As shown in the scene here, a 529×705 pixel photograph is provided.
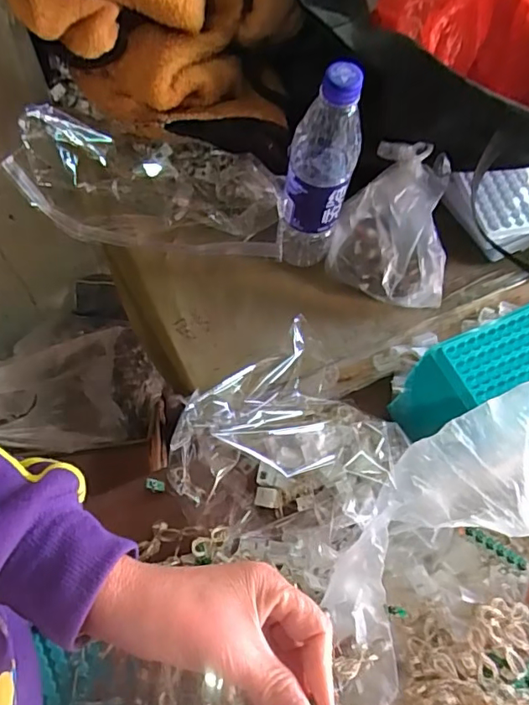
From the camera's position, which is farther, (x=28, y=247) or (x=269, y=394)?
(x=28, y=247)

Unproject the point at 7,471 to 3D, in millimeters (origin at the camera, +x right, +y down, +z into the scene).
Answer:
(-145, 67, 284)

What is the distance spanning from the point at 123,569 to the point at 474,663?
31.7 centimetres

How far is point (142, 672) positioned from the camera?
442 millimetres

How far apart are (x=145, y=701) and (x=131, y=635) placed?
240mm

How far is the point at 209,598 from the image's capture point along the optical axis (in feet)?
0.84

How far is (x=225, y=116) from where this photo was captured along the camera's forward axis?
2.065ft

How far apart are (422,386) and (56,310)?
2.428 ft

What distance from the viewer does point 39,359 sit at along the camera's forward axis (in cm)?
75.4

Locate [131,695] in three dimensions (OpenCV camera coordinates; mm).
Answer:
(-116, 298, 428)

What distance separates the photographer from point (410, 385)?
0.56 m

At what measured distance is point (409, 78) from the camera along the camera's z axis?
56.3 centimetres

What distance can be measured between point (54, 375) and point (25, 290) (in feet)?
0.83

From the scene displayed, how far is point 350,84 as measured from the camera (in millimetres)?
470

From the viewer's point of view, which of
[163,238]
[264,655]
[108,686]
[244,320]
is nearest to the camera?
[264,655]

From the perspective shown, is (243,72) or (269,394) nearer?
(269,394)

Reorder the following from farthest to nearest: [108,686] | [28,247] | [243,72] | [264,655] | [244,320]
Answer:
[28,247] > [243,72] > [244,320] > [108,686] > [264,655]

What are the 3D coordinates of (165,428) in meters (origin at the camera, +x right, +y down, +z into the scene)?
(-0.198, 0.153, 1.028)

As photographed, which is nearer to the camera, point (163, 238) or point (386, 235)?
point (163, 238)

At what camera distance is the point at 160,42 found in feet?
1.92

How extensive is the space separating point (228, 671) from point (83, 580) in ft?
0.28

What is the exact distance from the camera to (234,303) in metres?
0.62

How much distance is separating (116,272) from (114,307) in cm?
41.6
